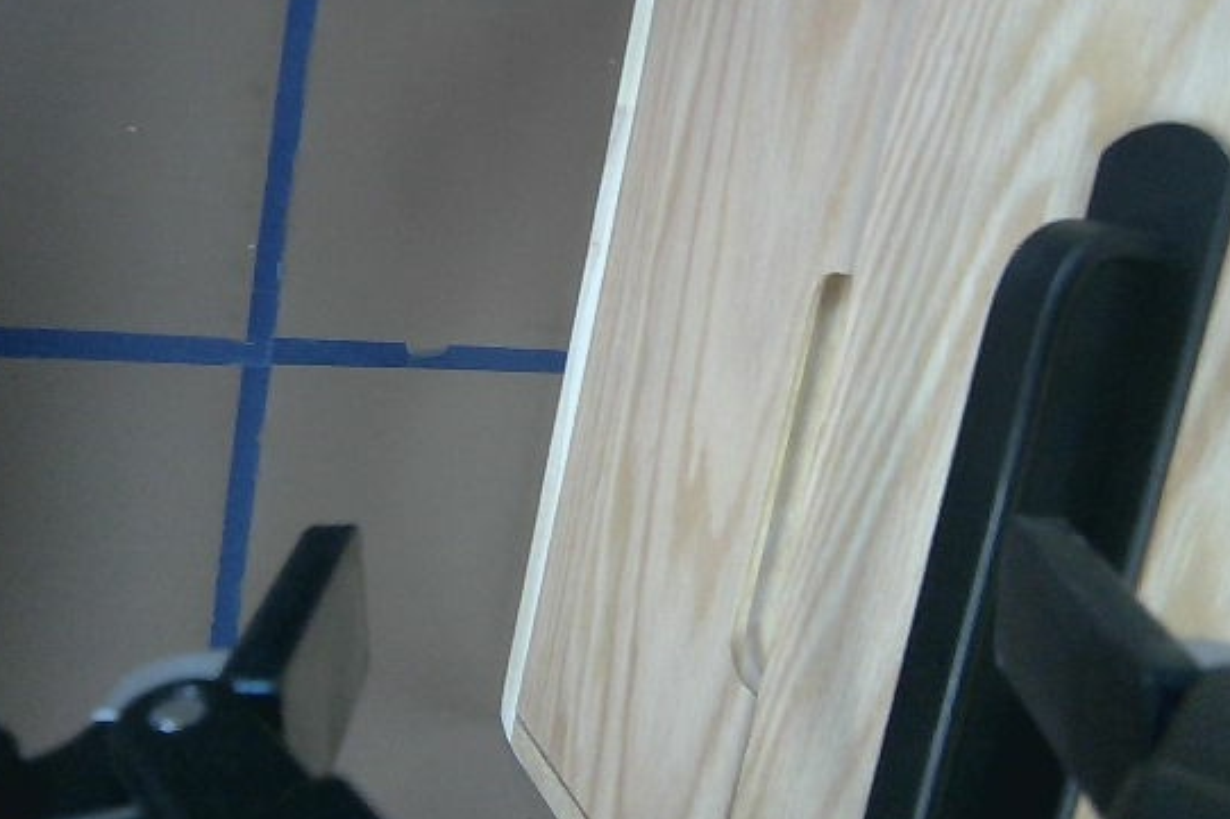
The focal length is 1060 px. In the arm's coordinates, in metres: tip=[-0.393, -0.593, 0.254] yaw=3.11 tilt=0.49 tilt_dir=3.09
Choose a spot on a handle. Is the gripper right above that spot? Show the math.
Handle: at (1101, 300)
Spot straight below the gripper: (319, 274)
Error right in the picture ~ 0.092 m
Error up in the picture ~ 0.027 m (as if seen from straight overhead; perspective puts the point's pixel below the landing spot)
Picture right, in the arm's axes = (cos(yaw), sin(yaw)) = (cos(3.11), sin(3.11)) = (-1.000, 0.032)
Picture up, in the arm's axes = (-sin(yaw), cos(yaw)) = (-0.032, -1.000)
Move = error right * picture right + error up * picture up = 0.092 * (-1.000, 0.032) + 0.027 * (-0.032, -1.000) = (-0.093, -0.024) m
New position = tip + move = (-0.393, -0.593) + (-0.093, -0.024) = (-0.486, -0.617) m
Length of the move = sqrt((-0.093)**2 + (-0.024)**2) = 0.096 m
Lined up (within 0.02 m)? 0.096 >= 0.02, so no
